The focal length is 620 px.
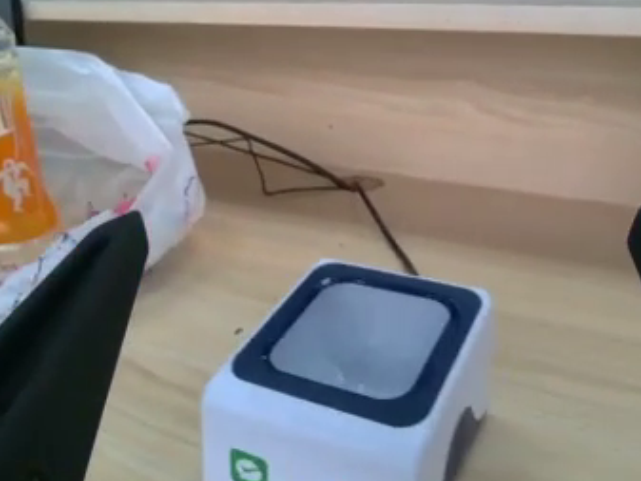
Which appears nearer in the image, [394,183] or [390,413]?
[390,413]

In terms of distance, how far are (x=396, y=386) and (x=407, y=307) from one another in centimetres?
5.3

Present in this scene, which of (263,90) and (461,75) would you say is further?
(263,90)

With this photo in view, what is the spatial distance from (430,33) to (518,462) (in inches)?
16.22

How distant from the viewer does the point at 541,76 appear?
0.54 meters

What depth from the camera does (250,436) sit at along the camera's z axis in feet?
0.80

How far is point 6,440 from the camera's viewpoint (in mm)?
72

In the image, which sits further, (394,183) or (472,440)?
(394,183)

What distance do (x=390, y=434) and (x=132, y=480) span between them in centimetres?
13.8

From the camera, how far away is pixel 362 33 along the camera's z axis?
59.9 cm

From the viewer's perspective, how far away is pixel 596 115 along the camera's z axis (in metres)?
0.53

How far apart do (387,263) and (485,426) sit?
186mm

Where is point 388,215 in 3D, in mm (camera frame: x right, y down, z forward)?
(62, -21, 553)

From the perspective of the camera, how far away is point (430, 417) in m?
0.22

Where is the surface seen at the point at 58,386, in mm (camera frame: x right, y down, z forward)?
(-35, 20, 83)

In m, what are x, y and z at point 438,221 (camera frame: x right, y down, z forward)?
(0.103, -0.016, 0.534)

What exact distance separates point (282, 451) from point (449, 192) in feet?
1.31

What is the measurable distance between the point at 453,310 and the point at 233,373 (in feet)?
0.33

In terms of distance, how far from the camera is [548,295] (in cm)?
41.3

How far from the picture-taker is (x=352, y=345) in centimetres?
26.6

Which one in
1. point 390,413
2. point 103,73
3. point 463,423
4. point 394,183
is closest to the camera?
point 390,413

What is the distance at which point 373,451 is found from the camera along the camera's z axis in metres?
0.22

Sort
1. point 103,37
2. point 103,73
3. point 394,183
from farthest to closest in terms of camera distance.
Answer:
point 103,37 → point 394,183 → point 103,73
